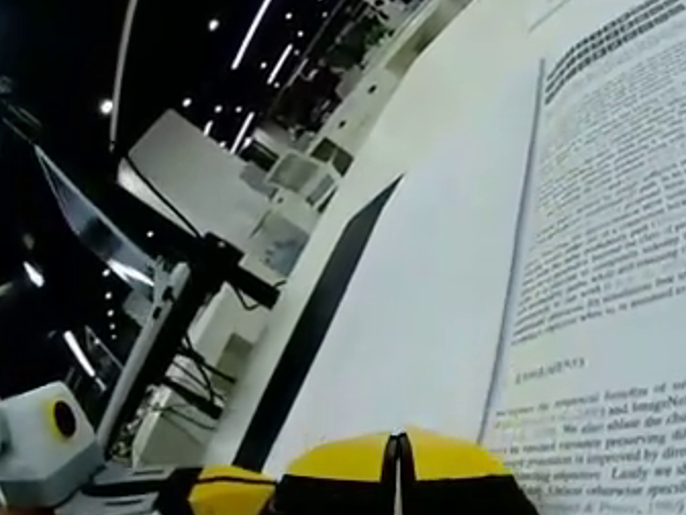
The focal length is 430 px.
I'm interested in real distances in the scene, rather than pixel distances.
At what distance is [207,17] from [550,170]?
502.9cm

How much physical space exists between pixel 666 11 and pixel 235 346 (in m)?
2.044

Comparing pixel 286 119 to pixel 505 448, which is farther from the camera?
pixel 286 119

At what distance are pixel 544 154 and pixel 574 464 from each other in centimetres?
13.5

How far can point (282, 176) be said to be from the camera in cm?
342.3

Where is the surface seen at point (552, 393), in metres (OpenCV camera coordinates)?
(0.052, 0.035, 0.095)

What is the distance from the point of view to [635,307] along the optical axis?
85 mm

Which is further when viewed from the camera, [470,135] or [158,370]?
[158,370]

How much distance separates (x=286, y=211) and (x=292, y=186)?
10.88 inches

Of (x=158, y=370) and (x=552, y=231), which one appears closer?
(x=552, y=231)

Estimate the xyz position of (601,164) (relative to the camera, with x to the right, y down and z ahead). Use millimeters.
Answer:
(88, -32, 127)

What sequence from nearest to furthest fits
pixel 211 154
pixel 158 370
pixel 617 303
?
pixel 617 303
pixel 158 370
pixel 211 154

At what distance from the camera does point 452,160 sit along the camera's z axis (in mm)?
282

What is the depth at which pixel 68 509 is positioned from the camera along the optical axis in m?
0.174

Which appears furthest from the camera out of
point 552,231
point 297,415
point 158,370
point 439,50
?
point 439,50

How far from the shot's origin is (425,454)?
94 millimetres

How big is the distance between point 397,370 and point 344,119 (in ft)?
9.166

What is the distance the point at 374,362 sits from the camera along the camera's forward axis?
20.4 centimetres

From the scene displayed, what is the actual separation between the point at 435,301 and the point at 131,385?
0.398 m

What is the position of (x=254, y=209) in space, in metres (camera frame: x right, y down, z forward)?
(-0.923, -0.491, 4.387)

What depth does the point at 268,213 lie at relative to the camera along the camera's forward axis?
4147mm

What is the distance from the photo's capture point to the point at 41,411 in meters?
0.197

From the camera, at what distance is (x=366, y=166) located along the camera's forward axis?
0.612 m
